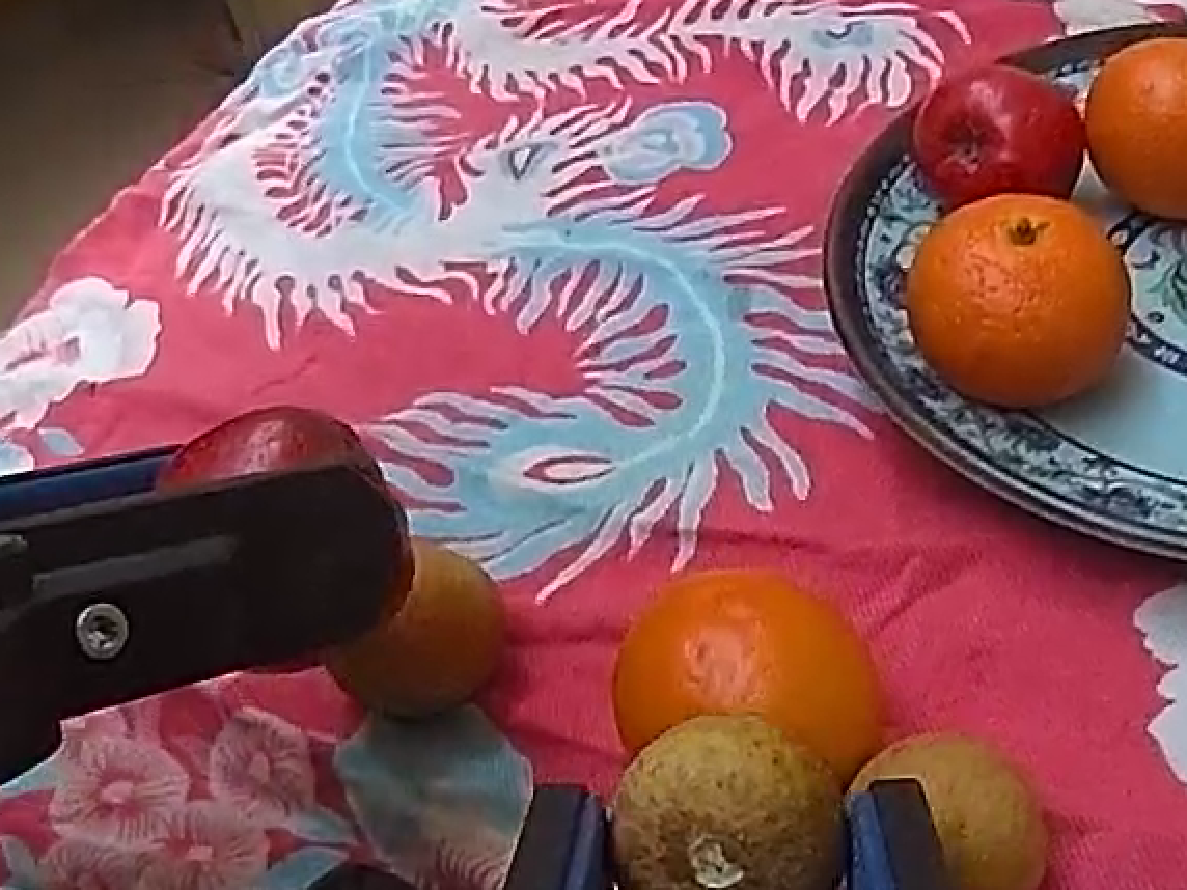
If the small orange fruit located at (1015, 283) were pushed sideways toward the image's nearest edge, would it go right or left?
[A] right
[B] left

[A]

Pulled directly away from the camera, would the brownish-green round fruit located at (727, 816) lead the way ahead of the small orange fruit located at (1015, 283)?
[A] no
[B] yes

[A]

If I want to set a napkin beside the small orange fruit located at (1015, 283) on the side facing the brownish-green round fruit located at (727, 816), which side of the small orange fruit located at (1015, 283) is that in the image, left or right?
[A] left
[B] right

[A]

